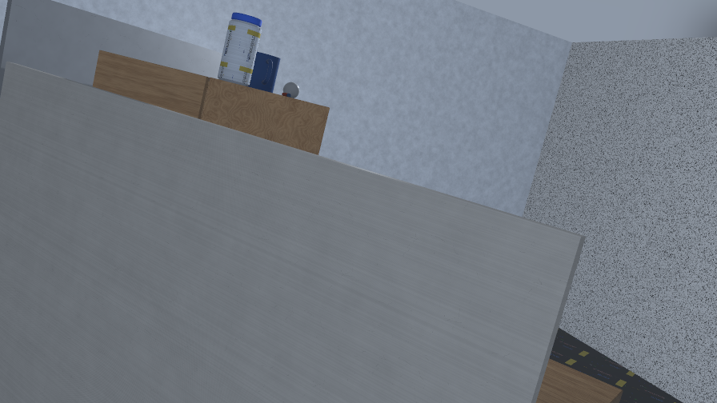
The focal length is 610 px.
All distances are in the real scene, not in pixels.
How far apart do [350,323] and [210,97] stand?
0.67m

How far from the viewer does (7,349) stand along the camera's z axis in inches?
52.78

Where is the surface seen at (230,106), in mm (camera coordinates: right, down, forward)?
(-274, -202, 1306)

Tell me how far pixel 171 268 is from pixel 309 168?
33.6cm

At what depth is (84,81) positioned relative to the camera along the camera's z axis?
156.7 centimetres

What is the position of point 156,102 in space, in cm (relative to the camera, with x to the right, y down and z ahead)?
(-42.7, -20.9, 129.4)

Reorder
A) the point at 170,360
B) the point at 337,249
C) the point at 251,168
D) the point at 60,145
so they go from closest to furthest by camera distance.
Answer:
the point at 337,249 < the point at 251,168 < the point at 170,360 < the point at 60,145

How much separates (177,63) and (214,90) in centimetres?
55.6

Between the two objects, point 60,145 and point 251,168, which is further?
point 60,145

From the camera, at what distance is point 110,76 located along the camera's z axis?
1305mm

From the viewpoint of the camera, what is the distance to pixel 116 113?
3.748 feet

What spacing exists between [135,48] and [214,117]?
1.702 feet

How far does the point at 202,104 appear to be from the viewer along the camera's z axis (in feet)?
4.22

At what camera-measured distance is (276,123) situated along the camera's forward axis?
52.82 inches

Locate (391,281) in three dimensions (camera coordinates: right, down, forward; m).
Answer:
(0.043, 0.103, 0.791)

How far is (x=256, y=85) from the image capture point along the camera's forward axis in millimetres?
1474

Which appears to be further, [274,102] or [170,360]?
[274,102]

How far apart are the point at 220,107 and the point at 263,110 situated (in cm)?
9.2

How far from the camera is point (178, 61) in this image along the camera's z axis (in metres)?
1.77

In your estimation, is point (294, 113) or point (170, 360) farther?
point (294, 113)

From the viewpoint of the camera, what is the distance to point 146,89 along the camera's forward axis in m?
1.29

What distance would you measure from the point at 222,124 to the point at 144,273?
382 mm

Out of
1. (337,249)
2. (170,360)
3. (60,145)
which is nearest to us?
(337,249)
